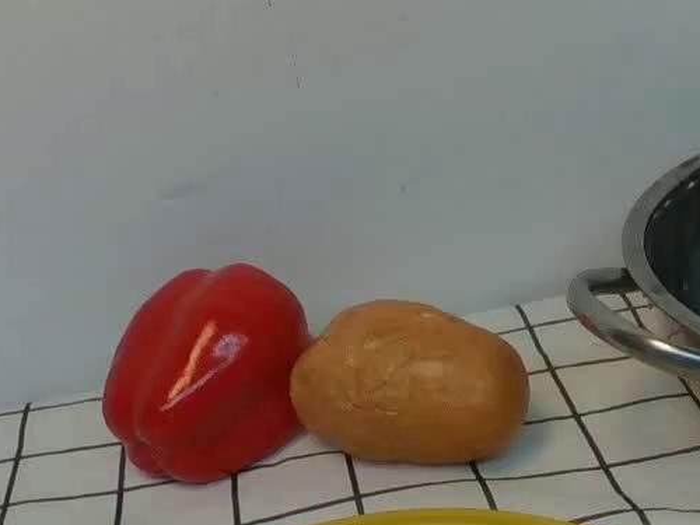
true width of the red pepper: 7.1 centimetres
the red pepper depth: 48.9 centimetres
